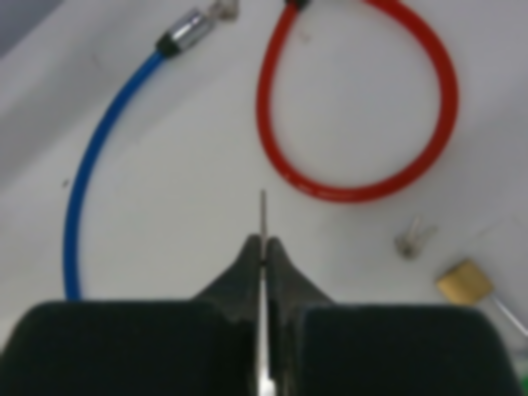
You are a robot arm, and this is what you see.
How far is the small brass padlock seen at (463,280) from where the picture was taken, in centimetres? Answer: 23.6
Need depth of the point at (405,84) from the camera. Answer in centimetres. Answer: 28.5
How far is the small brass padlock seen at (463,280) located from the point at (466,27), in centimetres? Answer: 20.7
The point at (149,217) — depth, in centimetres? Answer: 34.6
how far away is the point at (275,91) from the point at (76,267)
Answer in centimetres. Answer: 28.2
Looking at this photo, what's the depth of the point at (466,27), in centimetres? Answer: 27.7
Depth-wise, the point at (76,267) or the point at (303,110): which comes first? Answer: point at (303,110)
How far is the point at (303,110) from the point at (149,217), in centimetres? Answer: 18.7
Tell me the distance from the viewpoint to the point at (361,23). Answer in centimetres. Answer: 30.8
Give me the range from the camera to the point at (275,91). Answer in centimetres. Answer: 32.5
